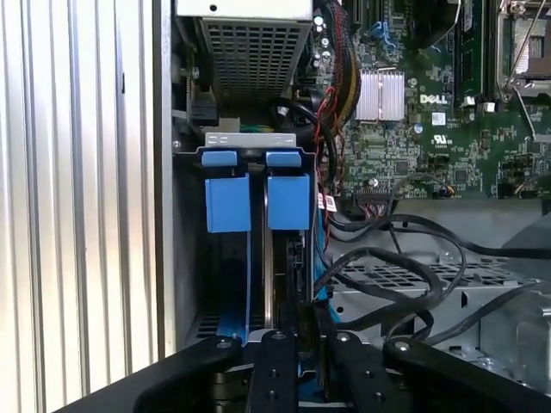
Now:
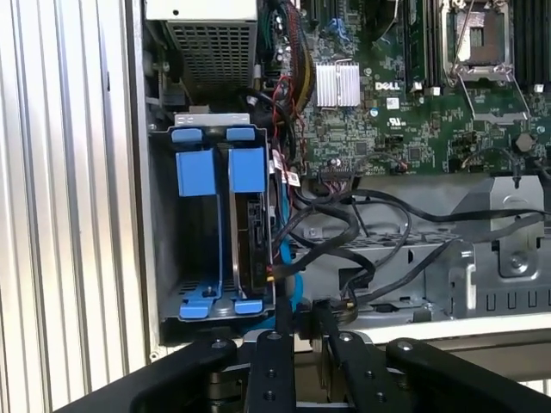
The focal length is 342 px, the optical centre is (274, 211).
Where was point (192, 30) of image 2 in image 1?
[230, 30]
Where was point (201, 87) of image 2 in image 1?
[229, 94]
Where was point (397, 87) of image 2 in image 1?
[444, 101]
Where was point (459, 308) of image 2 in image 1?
[533, 375]
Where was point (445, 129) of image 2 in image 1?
[496, 149]
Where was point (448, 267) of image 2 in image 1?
[516, 320]
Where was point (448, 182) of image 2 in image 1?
[495, 208]
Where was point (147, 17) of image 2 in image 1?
[178, 13]
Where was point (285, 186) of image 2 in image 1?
[321, 212]
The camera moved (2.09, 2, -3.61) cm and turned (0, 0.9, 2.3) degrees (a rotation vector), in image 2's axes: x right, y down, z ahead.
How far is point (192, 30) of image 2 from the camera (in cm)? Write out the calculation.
Match in image 1: (230, 30)
Lens distortion: small
With the camera's turn undone = (230, 30) rotated by (0, -0.9, -2.3) degrees = (217, 32)
Shift in x = 217 - 192 = 25 px
Pixels from centre = 217 - 274 = -57 px
Depth = (focal length * move right - pixels from centre * move ahead) / shift = (342 * 2.09 - (-57) * (-3.61)) / 25 = (714.78 - 205.77) / 25 = 509.01 / 25 = 20.4 cm
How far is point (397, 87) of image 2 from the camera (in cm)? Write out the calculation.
Match in image 1: (444, 101)
Lens distortion: small
With the camera's turn undone = (444, 101) rotated by (0, -0.9, -2.3) degrees = (433, 95)
Shift in x = 433 - 397 = 36 px
Pixels from centre = 433 - 274 = 159 px
Depth = (focal length * move right - pixels from centre * move ahead) / shift = (342 * 2.09 - 159 * (-3.61)) / 36 = (714.78 - (-573.99)) / 36 = 1288.77 / 36 = 35.8 cm
